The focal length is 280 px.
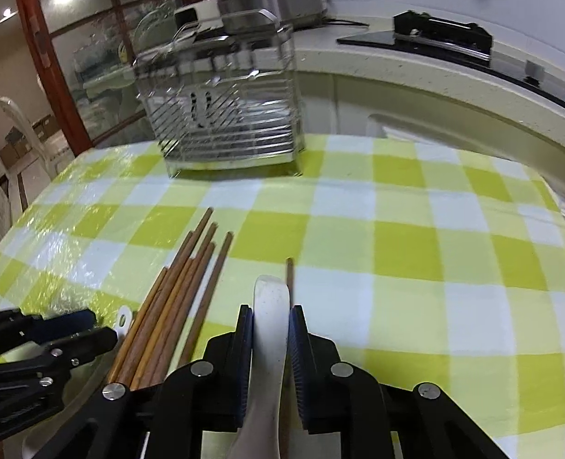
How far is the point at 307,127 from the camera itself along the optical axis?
52.9 cm

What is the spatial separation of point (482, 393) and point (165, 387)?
177 mm

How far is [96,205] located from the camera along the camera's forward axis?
316 millimetres

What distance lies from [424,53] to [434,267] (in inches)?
13.93

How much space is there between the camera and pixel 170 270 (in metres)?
0.217

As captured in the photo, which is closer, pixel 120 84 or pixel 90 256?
pixel 90 256

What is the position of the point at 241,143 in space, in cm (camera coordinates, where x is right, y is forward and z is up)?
(-3.9, 26.5, 8.3)

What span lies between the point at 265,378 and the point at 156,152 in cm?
38.5

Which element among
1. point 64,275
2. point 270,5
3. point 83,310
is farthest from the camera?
point 270,5

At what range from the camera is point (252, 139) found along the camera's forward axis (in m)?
0.261

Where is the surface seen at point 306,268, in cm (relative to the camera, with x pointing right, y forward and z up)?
(1.8, 20.9, -2.9)

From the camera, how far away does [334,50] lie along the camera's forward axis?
0.365 meters

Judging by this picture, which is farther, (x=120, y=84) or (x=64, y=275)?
(x=120, y=84)

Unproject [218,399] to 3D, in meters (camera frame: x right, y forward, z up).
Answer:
(-0.017, 0.066, -0.046)

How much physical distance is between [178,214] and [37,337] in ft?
0.594

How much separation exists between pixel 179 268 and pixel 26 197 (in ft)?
10.959

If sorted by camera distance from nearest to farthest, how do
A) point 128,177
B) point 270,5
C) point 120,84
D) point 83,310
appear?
point 83,310, point 128,177, point 270,5, point 120,84

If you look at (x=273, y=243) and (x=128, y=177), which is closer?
(x=273, y=243)

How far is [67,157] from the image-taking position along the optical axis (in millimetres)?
1611

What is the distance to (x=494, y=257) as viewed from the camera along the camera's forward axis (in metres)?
0.191

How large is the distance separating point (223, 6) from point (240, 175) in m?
0.676

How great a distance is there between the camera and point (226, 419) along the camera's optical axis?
6.1 centimetres

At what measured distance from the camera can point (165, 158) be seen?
0.991ft
